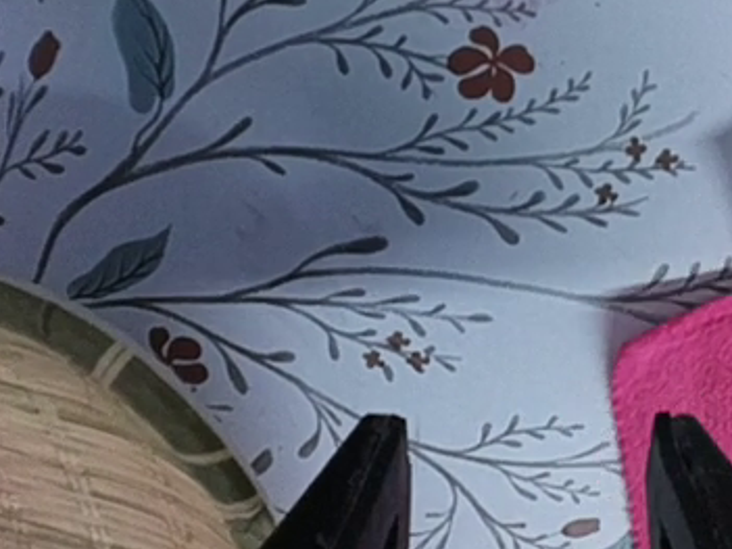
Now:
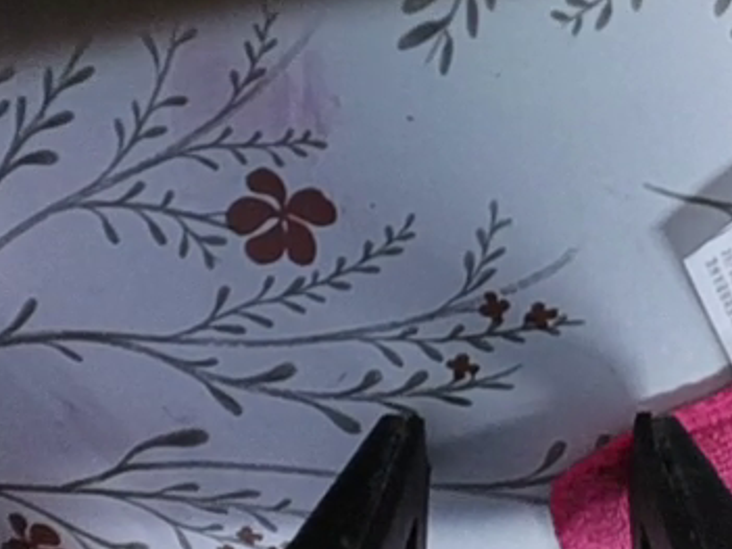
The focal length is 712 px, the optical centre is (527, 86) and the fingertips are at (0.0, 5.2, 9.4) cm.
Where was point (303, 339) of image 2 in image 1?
[490, 161]
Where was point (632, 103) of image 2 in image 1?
out of view
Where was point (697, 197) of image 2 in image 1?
out of view
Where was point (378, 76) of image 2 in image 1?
out of view
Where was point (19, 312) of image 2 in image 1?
[231, 128]
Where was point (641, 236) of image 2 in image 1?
out of view
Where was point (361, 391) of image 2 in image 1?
[527, 208]
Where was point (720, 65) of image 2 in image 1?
out of view
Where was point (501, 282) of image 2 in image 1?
[643, 131]
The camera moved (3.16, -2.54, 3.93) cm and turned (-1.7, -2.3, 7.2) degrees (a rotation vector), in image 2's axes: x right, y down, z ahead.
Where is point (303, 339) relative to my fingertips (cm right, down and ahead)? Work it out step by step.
Same point in image 1: (490, 161)
Lens distortion: large, but it mostly cancels out here
Without the rotation = (490, 161) rotated by (1.7, 2.3, -7.2) degrees = (527, 142)
Disparity in x = 527 - 303 = 224 px
Pixels from centre = 527 - 527 = 0 px
Depth = (focal length * move right - pixels from centre * move ahead) / disparity = (712 * 3.16 - 0 * 3.93) / 224 = (2249.92 - 0) / 224 = 2249.92 / 224 = 10.0 cm
Right of the camera ~ -3.4 cm
Down from the camera ~ 3.8 cm
From the fingertips = (right, down, depth) - fingertips = (-3.4, 3.8, 10.0) - (0.0, 5.2, 9.4) = (-3.4, -1.4, 0.6) cm
Between the fingers? maybe
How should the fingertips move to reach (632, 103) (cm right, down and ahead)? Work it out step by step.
Same point in image 1: out of view, so can't triangulate
Estimated depth ~ 9.4 cm
Right of the camera = (x - centre x) * depth / focal length = (632 - 527) * 9.4 / 712 = 1.4 cm
Down from the camera = (y - centre y) * depth / focal length = (103 - 86) * 9.4 / 712 = 0.2 cm
From the fingertips = (right, down, depth) - fingertips = (1.4, 0.2, 9.4) - (0.0, 5.2, 9.4) = (1.4, -5.0, 0.0) cm
Between the fingers? no
